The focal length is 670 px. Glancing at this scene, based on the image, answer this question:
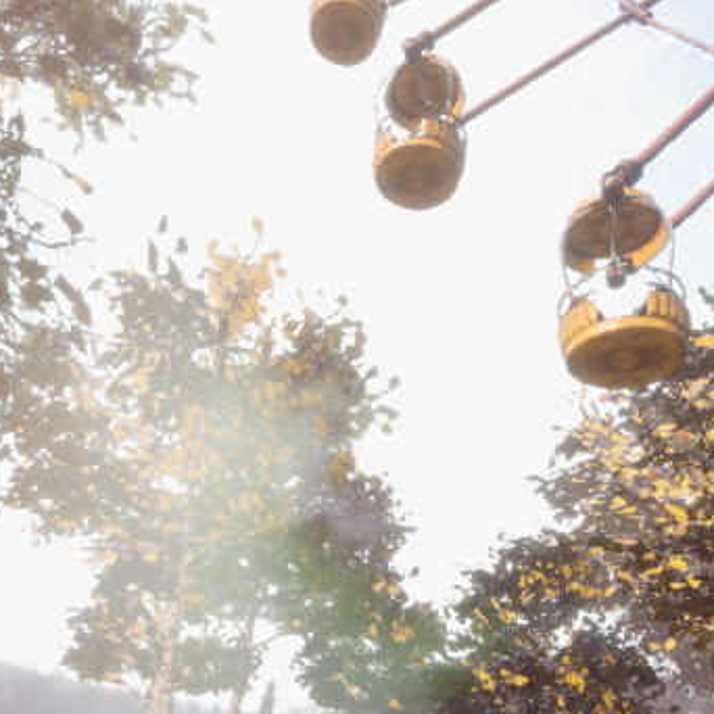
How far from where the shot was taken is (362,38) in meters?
16.8

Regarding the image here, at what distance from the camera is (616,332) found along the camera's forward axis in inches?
361

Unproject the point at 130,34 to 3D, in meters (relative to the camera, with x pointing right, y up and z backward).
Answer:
(-7.84, 10.82, -24.56)

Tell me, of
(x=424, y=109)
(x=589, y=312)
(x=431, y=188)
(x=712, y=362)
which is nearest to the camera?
(x=589, y=312)

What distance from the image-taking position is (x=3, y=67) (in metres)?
26.1

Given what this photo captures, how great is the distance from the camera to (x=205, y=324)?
3605 cm

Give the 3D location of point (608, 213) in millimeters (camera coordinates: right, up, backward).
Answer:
(3847, 2090, -10803)

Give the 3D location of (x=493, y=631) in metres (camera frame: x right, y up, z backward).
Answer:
(5.54, -11.26, -25.98)

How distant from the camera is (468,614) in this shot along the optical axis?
25.6m

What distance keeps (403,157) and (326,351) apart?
2851 cm

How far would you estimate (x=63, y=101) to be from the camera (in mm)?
27120

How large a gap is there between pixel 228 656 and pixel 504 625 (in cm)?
1968

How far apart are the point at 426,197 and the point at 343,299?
2425 centimetres

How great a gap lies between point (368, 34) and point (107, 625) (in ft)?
106

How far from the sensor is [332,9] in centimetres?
1632

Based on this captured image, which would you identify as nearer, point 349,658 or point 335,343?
point 349,658

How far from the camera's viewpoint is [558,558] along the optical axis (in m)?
24.4

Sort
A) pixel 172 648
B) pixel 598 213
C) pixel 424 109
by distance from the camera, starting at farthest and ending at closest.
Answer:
pixel 172 648 → pixel 424 109 → pixel 598 213

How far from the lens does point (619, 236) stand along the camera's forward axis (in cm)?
1119

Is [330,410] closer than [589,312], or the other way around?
[589,312]

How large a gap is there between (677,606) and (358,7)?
18.5 metres

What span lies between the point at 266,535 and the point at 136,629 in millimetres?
8764

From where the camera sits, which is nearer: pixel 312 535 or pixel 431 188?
pixel 431 188
